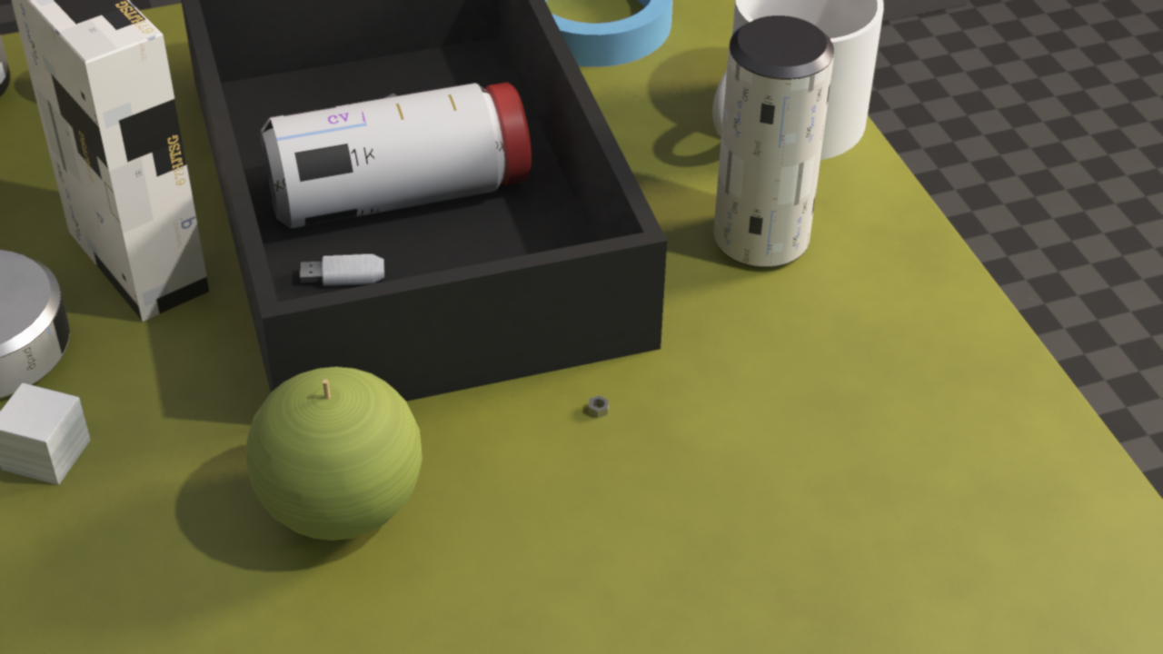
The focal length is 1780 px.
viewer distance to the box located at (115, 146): 85.9 cm
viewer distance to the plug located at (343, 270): 94.8 cm
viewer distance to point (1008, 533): 83.9 cm
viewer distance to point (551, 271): 86.5 cm
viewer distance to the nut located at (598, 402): 89.4 cm
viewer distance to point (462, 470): 86.4 cm
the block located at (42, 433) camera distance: 83.6 cm
